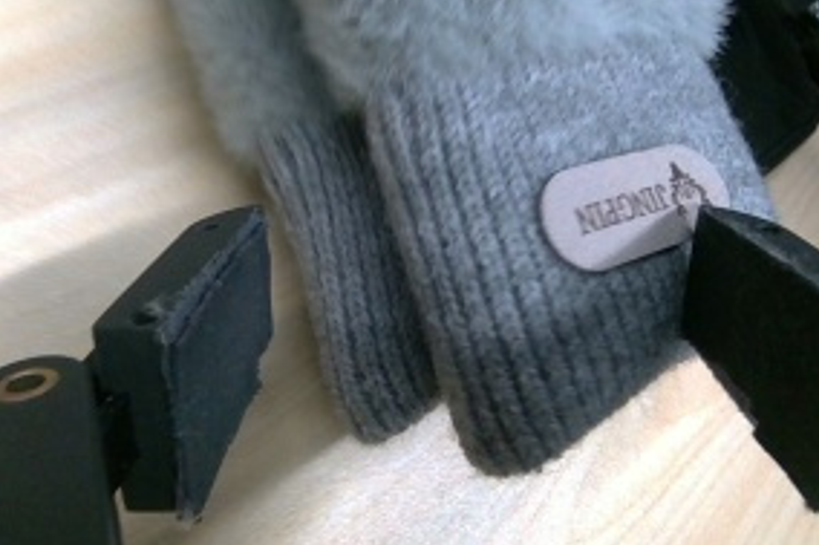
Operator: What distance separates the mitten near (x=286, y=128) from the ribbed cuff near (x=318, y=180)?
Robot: 0.5 inches
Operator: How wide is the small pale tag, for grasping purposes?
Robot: 0.7 inches
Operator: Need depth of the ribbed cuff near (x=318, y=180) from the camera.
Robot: 5.0 inches
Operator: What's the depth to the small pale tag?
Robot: 4.5 inches
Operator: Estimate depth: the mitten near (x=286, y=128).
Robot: 5.1 inches
